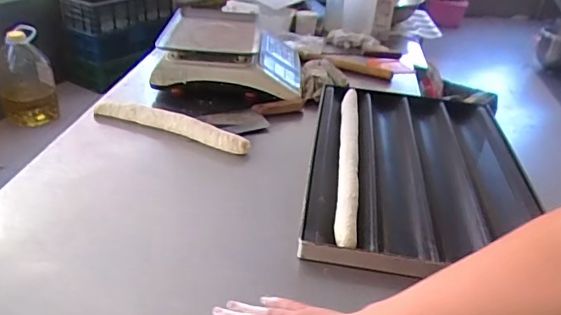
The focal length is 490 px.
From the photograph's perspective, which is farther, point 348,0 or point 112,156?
point 348,0

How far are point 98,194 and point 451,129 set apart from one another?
816mm

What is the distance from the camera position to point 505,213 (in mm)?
1323

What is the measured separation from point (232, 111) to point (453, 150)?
0.54 meters

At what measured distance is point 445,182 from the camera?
47.69 inches

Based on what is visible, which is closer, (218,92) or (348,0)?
(218,92)

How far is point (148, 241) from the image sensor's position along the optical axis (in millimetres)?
731

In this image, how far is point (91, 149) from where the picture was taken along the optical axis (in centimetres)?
95.5

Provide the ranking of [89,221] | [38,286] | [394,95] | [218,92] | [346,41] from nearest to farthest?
[38,286] < [89,221] < [218,92] < [394,95] < [346,41]

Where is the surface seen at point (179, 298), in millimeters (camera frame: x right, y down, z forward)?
(-135, 188, 649)

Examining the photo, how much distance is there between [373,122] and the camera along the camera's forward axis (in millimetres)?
1158

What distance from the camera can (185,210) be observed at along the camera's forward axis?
0.80m

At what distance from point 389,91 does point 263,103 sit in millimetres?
385

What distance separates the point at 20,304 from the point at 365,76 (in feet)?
3.37

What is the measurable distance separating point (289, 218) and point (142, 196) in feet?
0.81

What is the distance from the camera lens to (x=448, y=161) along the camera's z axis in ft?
3.91

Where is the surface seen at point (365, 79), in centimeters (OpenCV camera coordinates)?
(23.6, -21.8, 135.4)

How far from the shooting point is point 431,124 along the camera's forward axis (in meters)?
1.18

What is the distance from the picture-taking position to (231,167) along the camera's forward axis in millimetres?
940

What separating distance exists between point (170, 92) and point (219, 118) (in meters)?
0.16

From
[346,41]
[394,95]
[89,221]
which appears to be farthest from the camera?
[346,41]

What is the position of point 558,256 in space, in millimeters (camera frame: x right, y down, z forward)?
(232, 82, 406)

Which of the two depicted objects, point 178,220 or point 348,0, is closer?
point 178,220
